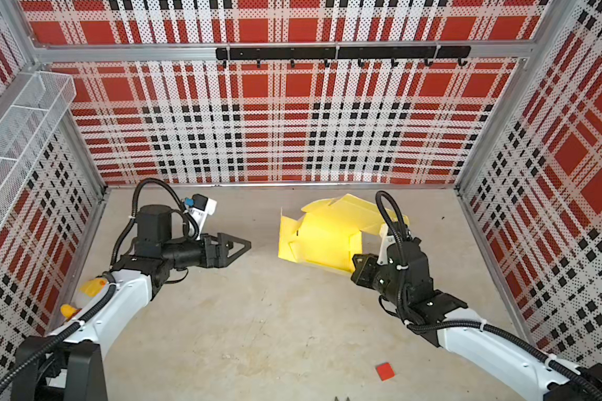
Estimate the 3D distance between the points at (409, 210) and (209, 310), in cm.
53.6
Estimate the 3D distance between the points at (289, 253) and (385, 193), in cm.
23.3
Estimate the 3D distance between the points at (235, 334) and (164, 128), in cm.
61.9
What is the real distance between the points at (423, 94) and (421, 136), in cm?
15.3
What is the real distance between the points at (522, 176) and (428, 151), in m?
0.27
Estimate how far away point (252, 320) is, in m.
0.94
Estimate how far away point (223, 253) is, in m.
0.73
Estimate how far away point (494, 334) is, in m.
0.54
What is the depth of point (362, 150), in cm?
120.0
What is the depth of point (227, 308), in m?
0.96
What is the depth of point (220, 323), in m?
0.94
